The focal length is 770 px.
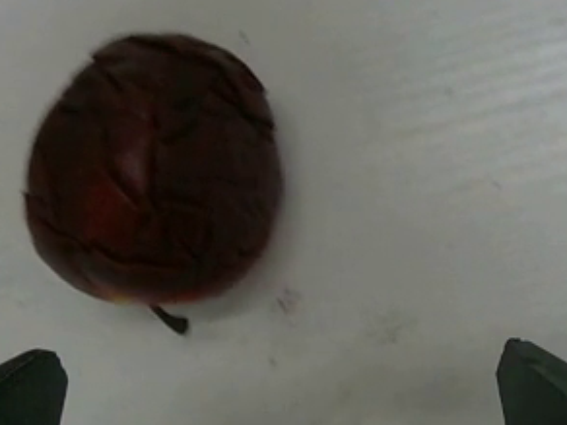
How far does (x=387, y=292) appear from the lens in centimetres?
21.5

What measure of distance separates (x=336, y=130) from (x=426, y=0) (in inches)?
1.70

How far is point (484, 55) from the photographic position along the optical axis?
8.22 inches

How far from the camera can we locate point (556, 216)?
0.202 metres

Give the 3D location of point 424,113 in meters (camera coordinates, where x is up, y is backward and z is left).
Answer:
(0.027, -0.213, -0.039)

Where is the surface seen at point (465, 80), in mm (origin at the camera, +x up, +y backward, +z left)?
(36, -210, -50)

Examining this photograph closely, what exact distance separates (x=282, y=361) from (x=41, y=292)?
84mm

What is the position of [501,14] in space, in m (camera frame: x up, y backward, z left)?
(0.053, -0.208, -0.059)

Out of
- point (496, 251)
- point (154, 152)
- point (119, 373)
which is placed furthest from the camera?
point (119, 373)

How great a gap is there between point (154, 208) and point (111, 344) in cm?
8.5

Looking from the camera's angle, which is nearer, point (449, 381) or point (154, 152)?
point (154, 152)

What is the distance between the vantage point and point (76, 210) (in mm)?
175

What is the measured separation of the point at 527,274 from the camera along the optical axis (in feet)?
0.668

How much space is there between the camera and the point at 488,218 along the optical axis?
20.7cm

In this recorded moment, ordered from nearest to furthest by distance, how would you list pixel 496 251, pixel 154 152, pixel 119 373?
pixel 154 152 < pixel 496 251 < pixel 119 373

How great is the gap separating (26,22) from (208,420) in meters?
0.140

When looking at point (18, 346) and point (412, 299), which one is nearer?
point (412, 299)

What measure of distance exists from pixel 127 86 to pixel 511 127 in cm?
10.1

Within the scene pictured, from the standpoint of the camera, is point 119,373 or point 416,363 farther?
point 119,373

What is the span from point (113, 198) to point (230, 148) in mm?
30

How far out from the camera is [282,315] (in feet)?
0.734

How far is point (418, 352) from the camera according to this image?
8.33 inches

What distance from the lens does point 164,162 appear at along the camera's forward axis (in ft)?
0.567
